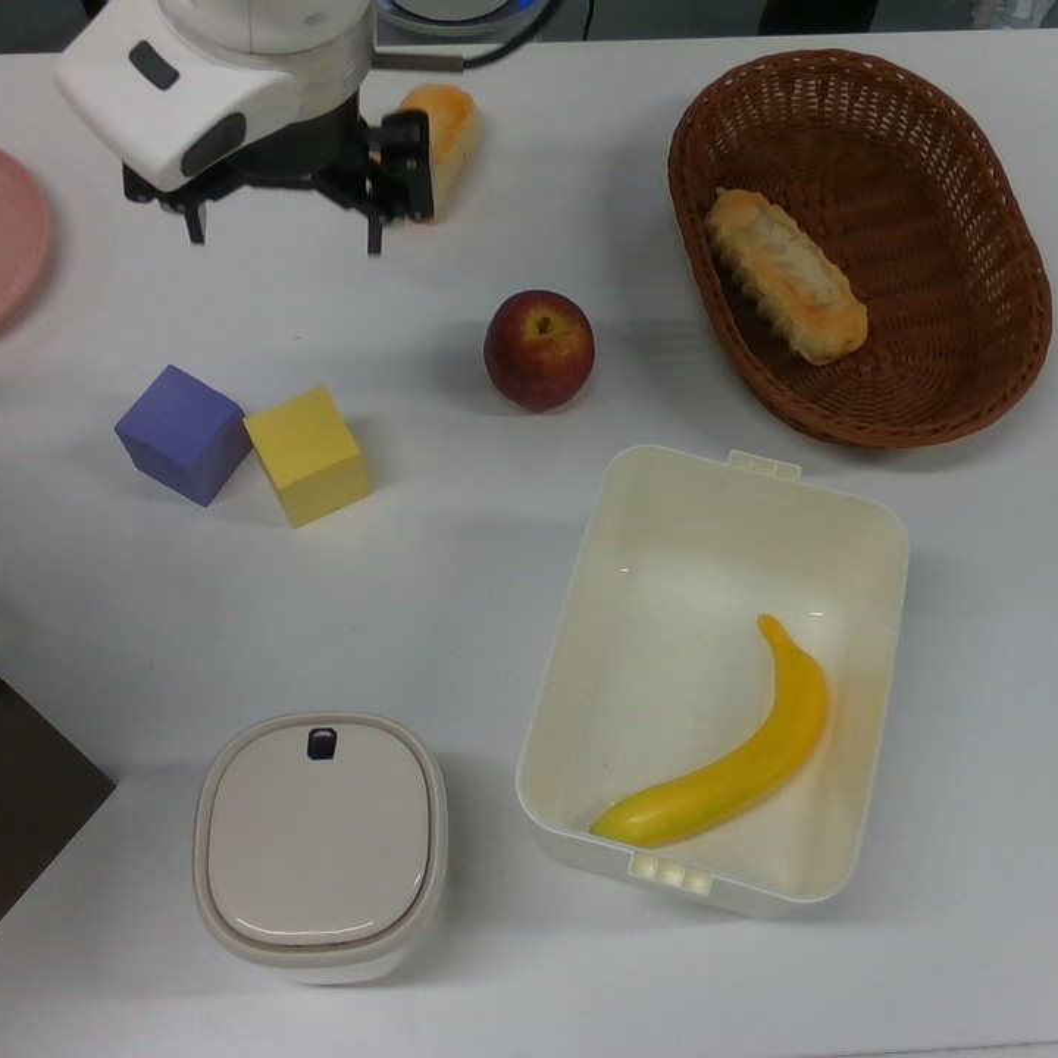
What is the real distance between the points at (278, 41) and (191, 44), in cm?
3.7
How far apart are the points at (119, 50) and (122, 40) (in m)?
0.004
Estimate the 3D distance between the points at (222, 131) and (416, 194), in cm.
15.6
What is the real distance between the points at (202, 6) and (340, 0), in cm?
5.0
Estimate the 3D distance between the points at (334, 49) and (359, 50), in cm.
2.2
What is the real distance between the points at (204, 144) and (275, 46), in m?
0.047
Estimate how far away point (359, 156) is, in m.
0.623
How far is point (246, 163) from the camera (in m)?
0.580
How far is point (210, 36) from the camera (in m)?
0.489
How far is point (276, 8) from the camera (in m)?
0.473
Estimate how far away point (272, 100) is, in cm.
51.1
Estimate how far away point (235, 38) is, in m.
0.485
